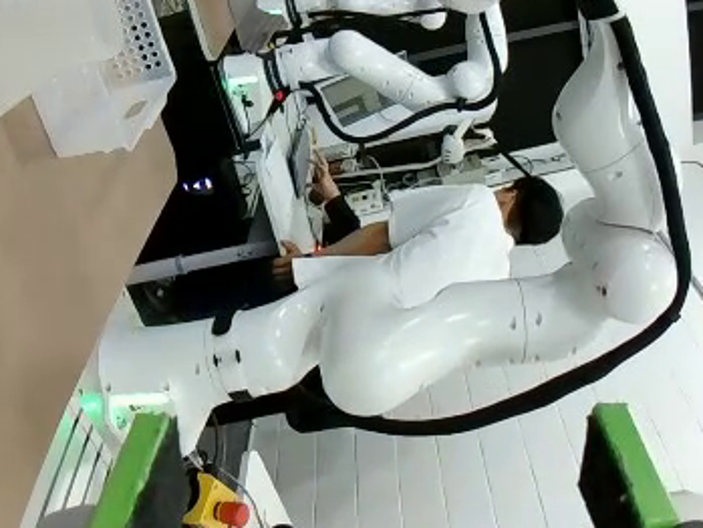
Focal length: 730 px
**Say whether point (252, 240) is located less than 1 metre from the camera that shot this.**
no

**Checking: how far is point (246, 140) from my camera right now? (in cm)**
199.6 centimetres

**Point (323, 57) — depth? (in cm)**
189.3 centimetres

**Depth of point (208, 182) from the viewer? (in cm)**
276.2 centimetres

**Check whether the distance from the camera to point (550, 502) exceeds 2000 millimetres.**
yes

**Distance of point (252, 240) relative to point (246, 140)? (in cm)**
30.9 centimetres

